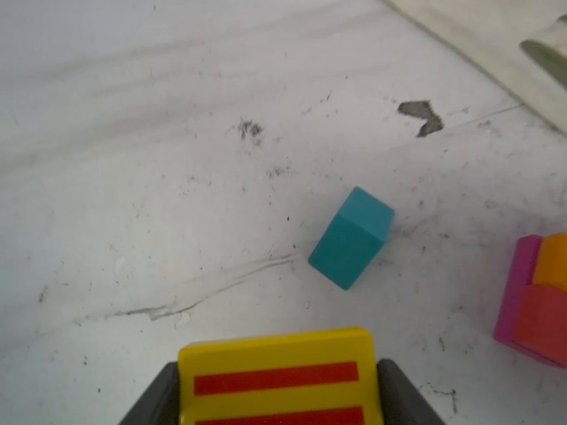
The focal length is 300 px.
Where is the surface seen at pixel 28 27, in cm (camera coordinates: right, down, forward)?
(-22.1, -15.0, 25.1)

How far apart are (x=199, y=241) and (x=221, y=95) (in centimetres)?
10.5

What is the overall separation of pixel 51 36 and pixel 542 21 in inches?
15.24

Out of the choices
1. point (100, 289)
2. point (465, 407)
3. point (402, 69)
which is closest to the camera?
point (465, 407)

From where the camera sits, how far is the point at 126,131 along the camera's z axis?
0.724 ft

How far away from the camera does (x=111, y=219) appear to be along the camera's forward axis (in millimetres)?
204

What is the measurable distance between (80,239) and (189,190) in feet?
0.259

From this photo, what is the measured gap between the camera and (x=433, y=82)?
0.219m

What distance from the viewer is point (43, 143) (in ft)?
0.727

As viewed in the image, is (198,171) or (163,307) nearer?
(163,307)

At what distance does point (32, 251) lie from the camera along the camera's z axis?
201 millimetres

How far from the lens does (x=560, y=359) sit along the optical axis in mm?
151

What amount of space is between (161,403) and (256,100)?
0.626ft

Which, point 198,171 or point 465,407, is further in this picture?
point 198,171

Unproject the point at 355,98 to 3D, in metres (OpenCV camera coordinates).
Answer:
(0.052, -0.078, 0.218)

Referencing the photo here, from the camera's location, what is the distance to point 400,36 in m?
0.230

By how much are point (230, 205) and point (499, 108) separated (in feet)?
0.647

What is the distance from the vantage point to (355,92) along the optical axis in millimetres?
220

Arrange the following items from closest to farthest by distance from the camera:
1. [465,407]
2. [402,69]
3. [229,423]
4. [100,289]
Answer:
[229,423] → [465,407] → [100,289] → [402,69]

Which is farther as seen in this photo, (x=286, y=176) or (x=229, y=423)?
(x=286, y=176)

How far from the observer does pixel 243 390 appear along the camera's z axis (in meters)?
0.087

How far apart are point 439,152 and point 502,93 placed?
6.5cm

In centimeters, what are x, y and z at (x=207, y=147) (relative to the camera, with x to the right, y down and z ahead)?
(-5.5, -4.4, 21.4)
